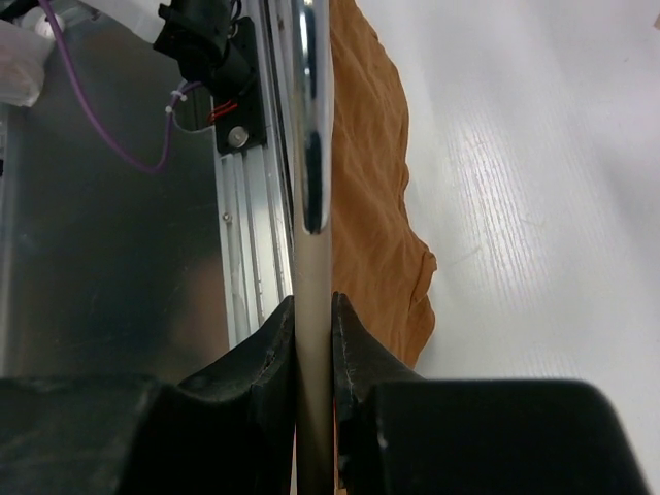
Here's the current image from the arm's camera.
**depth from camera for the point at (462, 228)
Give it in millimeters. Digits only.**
408

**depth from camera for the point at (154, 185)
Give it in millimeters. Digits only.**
561

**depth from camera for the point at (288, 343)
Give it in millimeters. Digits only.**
101

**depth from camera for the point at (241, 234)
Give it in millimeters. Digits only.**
495

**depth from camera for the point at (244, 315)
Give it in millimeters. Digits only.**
472

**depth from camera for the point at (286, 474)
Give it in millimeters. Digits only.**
94

